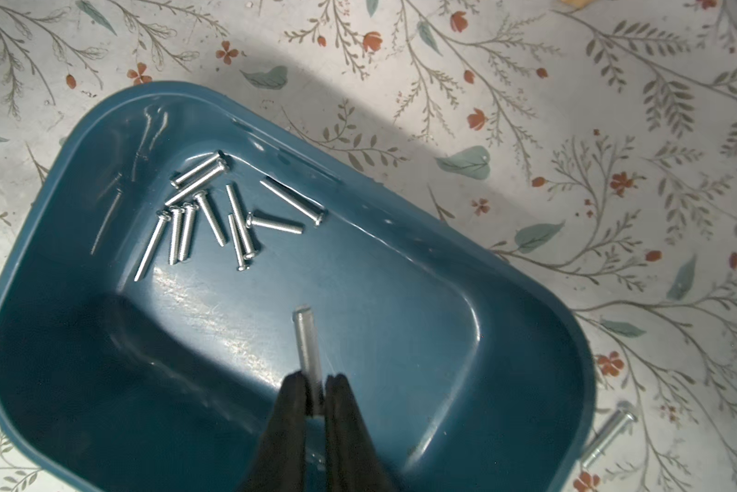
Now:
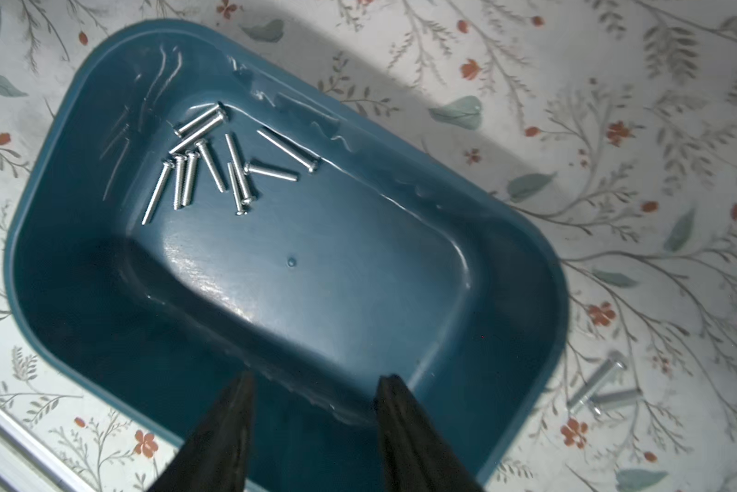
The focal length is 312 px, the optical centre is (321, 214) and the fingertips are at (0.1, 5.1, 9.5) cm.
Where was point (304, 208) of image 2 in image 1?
[310, 261]
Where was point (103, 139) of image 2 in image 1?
[93, 191]
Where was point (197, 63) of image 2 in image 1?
[197, 117]
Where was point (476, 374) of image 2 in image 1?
[493, 436]
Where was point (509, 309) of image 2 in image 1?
[523, 367]
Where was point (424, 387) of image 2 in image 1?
[437, 447]
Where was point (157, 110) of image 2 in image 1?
[153, 159]
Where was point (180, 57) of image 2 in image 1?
[179, 112]
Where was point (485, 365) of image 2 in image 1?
[502, 427]
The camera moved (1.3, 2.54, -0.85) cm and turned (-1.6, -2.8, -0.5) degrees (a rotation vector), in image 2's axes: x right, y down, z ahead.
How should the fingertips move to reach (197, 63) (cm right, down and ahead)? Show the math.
Same point in image 1: (197, 117)
Lens distortion: small
With the camera's turn undone = (197, 117) rotated by (1.6, 2.8, 0.5) degrees = (214, 108)
Shift in y = 108 - 63 = 45 px
Pixels from centre = 108 - 214 = -106 px
Depth = (focal length × move down - pixels from centre × move ahead) / shift = (312 × 2.54 - (-106) × (-0.85)) / 45 = (792.48 - 90.1) / 45 = 702.38 / 45 = 15.6 cm
Right of the camera ≈ -6.2 cm
Down from the camera ≈ -7.1 cm
From the fingertips = (right, down, depth) - fingertips = (-6.2, -7.1, 15.6) - (0.1, 5.1, 9.5) = (-6.3, -12.2, 6.1) cm
Is that point where the fingertips would close? no
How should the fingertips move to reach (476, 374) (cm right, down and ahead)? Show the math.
Same point in image 1: (493, 436)
Lens distortion: small
With the camera's turn undone = (493, 436) rotated by (1.6, 2.8, 0.5) degrees = (508, 431)
Shift in y = 431 - 374 = 57 px
Pixels from centre = 431 - 214 = 217 px
Depth = (focal length × move down - pixels from centre × move ahead) / shift = (312 × 2.54 - 217 × (-0.85)) / 57 = (792.48 - (-184.45)) / 57 = 976.93 / 57 = 17.1 cm
Right of the camera ≈ 8.6 cm
Down from the camera ≈ 8.2 cm
From the fingertips = (right, down, depth) - fingertips = (8.6, 8.2, 17.1) - (0.1, 5.1, 9.5) = (8.5, 3.1, 7.6) cm
Is that point where the fingertips would close? no
